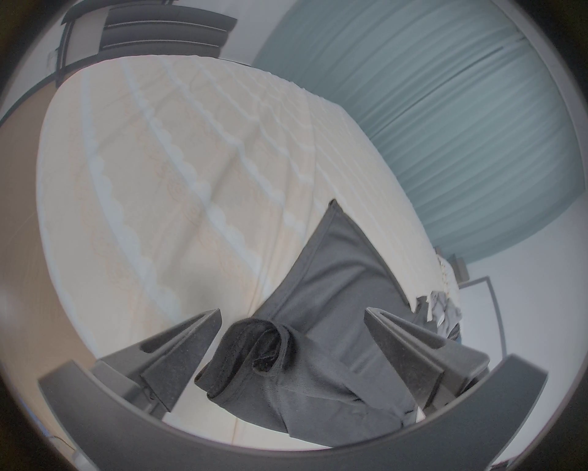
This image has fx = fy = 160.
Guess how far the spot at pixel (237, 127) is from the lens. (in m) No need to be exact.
0.20 meters
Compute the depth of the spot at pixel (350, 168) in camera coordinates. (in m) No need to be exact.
0.40 meters
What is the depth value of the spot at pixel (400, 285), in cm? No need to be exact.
32 centimeters
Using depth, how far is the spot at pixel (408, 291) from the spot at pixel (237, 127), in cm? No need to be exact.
53 centimeters
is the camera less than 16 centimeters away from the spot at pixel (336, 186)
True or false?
false
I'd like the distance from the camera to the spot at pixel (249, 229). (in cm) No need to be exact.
16 centimeters
